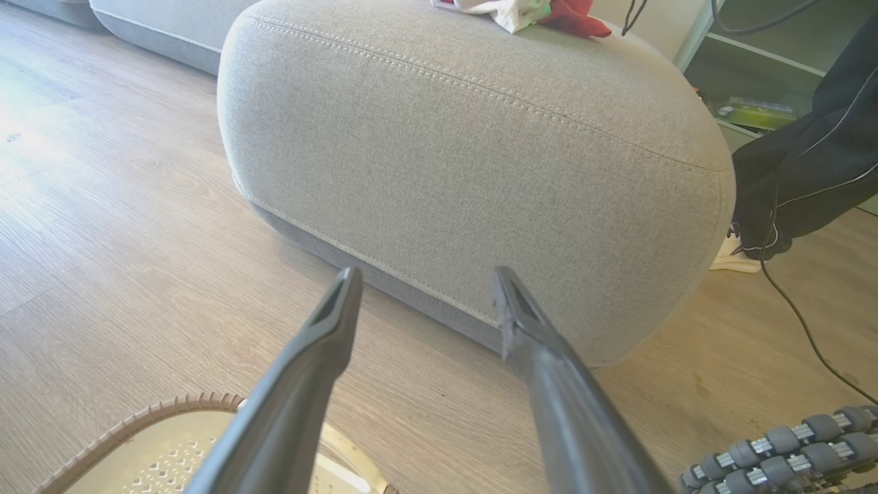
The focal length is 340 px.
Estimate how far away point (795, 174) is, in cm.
61.5
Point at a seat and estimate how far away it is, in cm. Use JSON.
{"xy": [445, 172], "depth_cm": 30.3}
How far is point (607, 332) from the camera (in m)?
0.32
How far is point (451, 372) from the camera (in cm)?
44.7
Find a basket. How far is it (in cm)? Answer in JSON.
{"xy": [158, 411], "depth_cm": 21.5}
